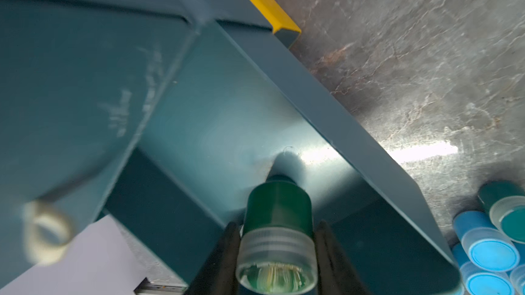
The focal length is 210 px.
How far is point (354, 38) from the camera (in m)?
0.19
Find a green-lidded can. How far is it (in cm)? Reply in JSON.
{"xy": [277, 262], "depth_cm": 6.9}
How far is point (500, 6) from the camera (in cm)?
15.2
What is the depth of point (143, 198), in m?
0.18
